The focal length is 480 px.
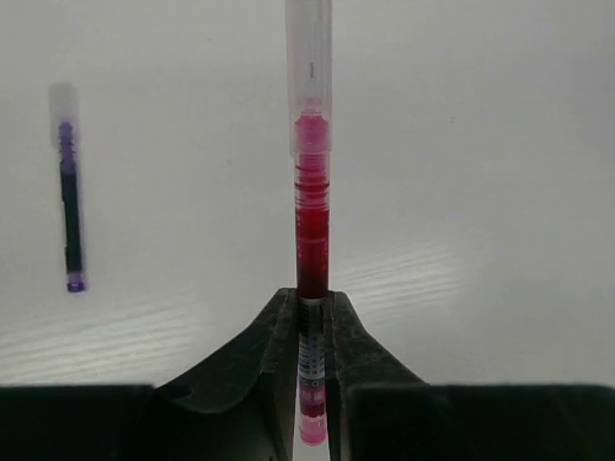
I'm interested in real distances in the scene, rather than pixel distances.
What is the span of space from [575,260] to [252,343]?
0.364 metres

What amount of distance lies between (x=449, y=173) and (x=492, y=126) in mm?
62

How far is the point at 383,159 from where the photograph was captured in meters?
0.370

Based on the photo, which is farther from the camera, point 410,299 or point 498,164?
point 498,164

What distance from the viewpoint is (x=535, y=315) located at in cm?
36.3

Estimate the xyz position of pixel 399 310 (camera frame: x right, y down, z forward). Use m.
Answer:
(0.066, 0.058, 0.344)

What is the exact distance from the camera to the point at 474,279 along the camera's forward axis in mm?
361

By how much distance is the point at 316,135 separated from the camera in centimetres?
13.0

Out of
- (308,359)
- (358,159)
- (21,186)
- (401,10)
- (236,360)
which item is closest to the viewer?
(236,360)

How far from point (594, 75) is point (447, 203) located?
0.205m

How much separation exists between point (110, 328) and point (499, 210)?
0.979 feet

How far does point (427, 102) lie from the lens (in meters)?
0.390

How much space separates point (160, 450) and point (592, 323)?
16.37 inches

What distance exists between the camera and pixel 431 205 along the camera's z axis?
36.9cm

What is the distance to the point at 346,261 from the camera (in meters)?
0.346

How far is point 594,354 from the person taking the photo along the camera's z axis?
0.364 m

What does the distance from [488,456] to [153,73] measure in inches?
14.41

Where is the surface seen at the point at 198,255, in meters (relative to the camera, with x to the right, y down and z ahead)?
(-0.073, 0.017, 0.328)

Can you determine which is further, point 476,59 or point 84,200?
point 476,59

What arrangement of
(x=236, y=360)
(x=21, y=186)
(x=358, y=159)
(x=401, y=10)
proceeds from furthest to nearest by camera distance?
(x=401, y=10) > (x=358, y=159) > (x=21, y=186) > (x=236, y=360)

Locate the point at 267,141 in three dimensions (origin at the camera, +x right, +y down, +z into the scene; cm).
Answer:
(-2.9, -6.5, 35.6)

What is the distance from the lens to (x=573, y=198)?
0.395 meters

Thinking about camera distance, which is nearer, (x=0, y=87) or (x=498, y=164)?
(x=0, y=87)
